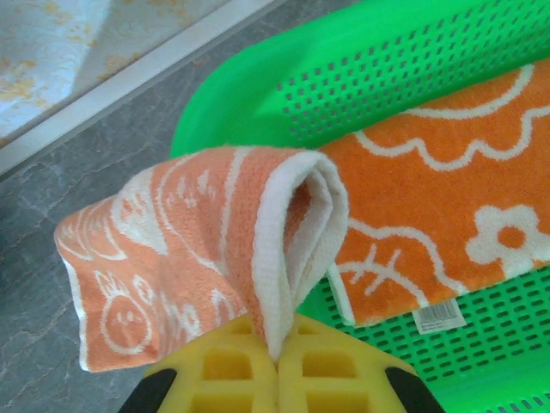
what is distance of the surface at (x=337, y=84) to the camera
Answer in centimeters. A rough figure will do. Close to 19 centimeters.
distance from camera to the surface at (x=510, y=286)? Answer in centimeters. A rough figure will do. Maybe 23 centimeters.
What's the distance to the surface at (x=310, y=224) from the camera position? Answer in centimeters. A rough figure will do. 9 centimeters or so.
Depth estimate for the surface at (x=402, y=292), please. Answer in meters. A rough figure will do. 0.21 meters.
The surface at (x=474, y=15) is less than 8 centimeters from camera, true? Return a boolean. false
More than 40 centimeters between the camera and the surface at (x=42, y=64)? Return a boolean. false
